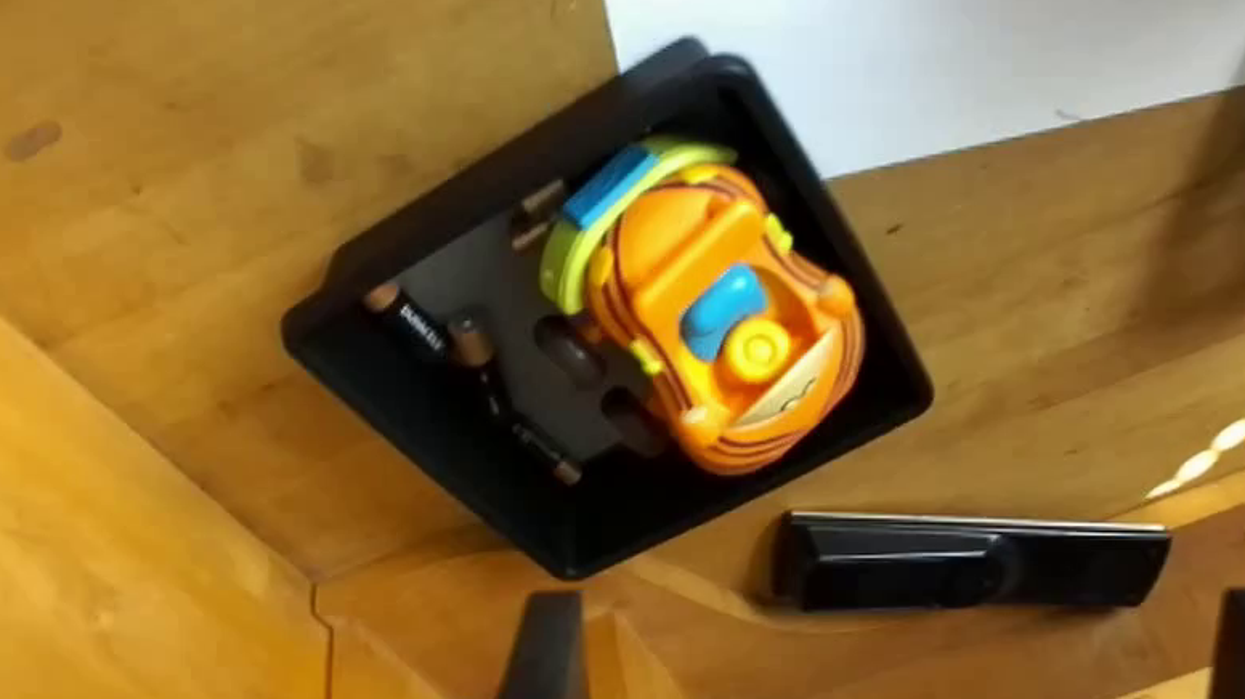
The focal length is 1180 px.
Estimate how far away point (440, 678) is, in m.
0.571
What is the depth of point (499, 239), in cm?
40.8
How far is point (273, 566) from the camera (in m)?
0.503
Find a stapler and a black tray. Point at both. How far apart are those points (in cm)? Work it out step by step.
Stapler: at (921, 568), depth: about 55.5 cm
Black tray: at (615, 513), depth: about 48.4 cm
Offset in the image plane: about 14.3 cm
Depth offset = 55.5 - 48.4 = 7.1 cm
Total distance = sqrt(offset in the image plane^2 + depth offset^2) = sqrt(14.3^2 + 7.1^2) = 16.0 cm
